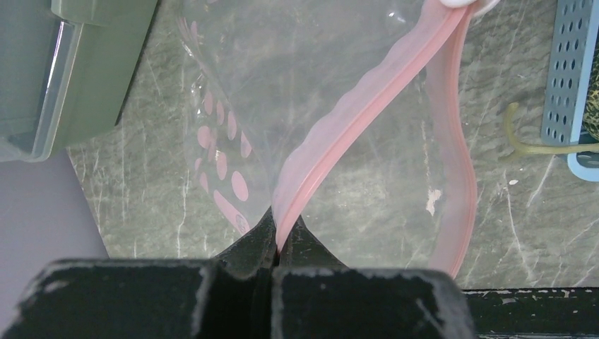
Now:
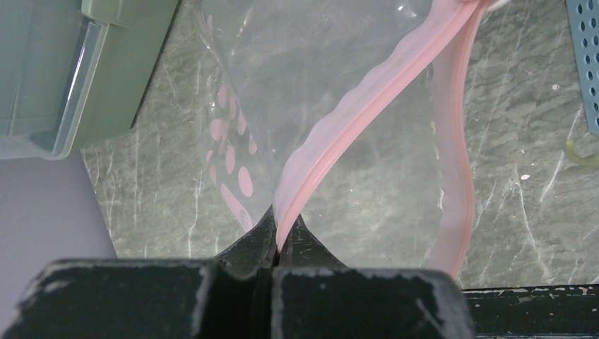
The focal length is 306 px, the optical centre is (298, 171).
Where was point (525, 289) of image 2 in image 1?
[508, 291]
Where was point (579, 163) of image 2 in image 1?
[568, 169]
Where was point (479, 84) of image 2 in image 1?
[470, 87]
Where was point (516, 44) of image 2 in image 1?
[510, 46]
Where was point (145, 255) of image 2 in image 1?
[135, 251]
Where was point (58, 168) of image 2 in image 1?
[44, 165]
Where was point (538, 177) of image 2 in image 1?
[526, 182]
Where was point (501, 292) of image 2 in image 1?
[485, 293]
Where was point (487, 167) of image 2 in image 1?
[476, 172]
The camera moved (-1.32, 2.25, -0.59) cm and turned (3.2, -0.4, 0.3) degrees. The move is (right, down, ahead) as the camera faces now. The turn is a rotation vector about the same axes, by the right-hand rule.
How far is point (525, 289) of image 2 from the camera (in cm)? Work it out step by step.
Match in image 1: (508, 291)
Lens distortion: small
Corrected for the turn = (508, 291) rotated by (-3.2, 0.4, -0.3) degrees = (517, 311)
Disparity in y = 311 - 289 = 22 px
Pixels from centre = 311 - 171 = 140 px
Depth = (focal length * move down - pixels from centre * move ahead) / disparity = (306 * 2.25 - 140 * (-0.59)) / 22 = (688.5 - (-82.6)) / 22 = 771.1 / 22 = 35.1 cm
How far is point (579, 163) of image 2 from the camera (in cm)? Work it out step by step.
Match in image 1: (568, 169)
Lens distortion: small
Corrected for the turn = (568, 169) rotated by (-3.2, 0.4, -0.3) degrees = (572, 185)
Disparity in y = 185 - 163 = 22 px
Pixels from centre = 185 - 171 = 14 px
Depth = (focal length * move down - pixels from centre * move ahead) / disparity = (306 * 2.25 - 14 * (-0.59)) / 22 = (688.5 - (-8.26)) / 22 = 696.76 / 22 = 31.7 cm
